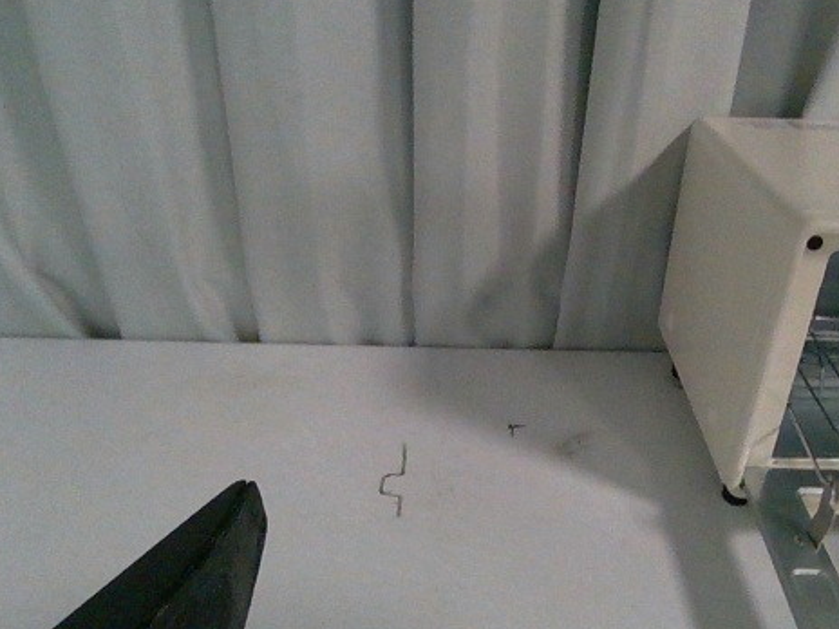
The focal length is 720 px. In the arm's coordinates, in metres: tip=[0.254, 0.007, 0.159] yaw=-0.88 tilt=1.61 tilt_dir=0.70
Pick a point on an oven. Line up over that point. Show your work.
Oven: at (747, 290)
Spot straight below the gripper: below the image
Gap right in the image ≈ 0.148 m
Gap up in the image ≈ 0.293 m
Image right, in the arm's axes = (cos(yaw), sin(yaw)) = (cos(-0.88), sin(-0.88)) = (0.637, -0.771)
Image up, in the arm's axes = (-sin(yaw), cos(yaw)) = (0.771, 0.637)
Move = gap right · image right + gap up · image up = 0.148 · (0.637, -0.771) + 0.293 · (0.771, 0.637) = (0.320, 0.073) m
New position = tip + move = (0.254, 0.007) + (0.320, 0.073) = (0.574, 0.080) m
Length of the move = √(0.320² + 0.073²) = 0.328 m
Lined up to begin with (within 0.02 m)? 0.328 ≥ 0.02, so no
